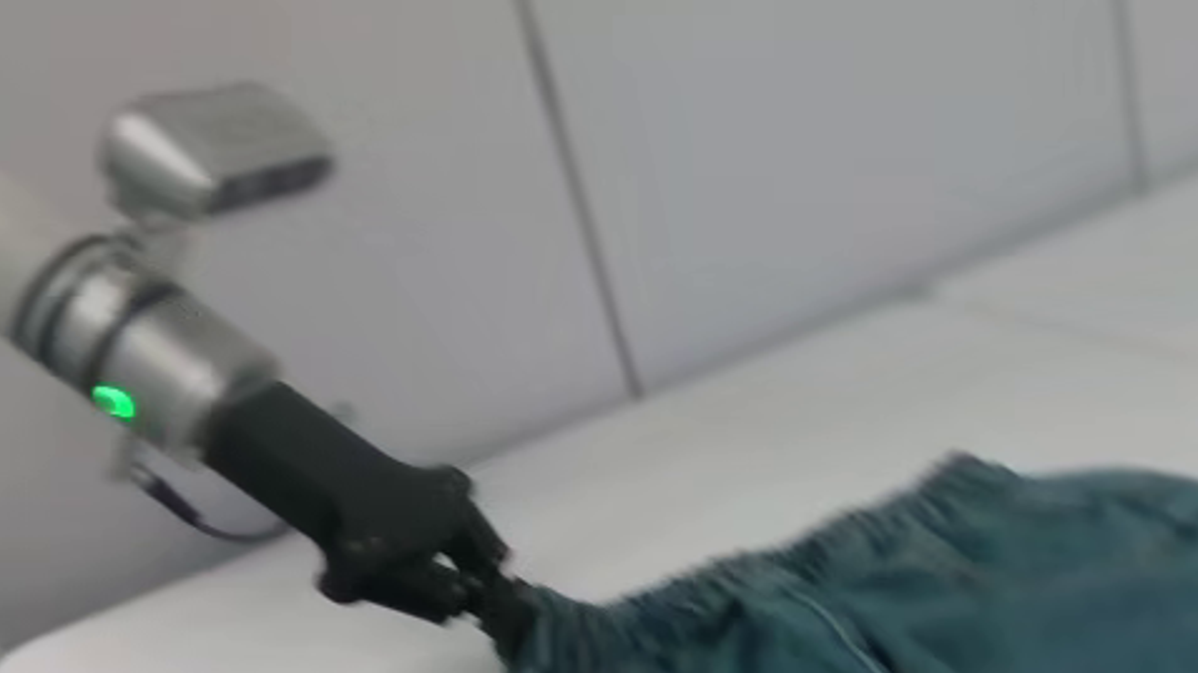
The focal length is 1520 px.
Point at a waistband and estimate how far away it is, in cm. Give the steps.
Pixel: (722, 591)
Endpoints: (522, 647), (984, 509)
Apparent size = √((984 − 522)² + (647 − 509)²) = 482 px
Real size ≈ 19.1 cm
Depth = focal length × real size ÷ apparent size = 1520 × 19.1 ÷ 482 = 60.2 cm
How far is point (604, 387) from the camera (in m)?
0.915
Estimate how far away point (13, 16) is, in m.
0.729
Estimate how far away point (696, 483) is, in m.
0.772
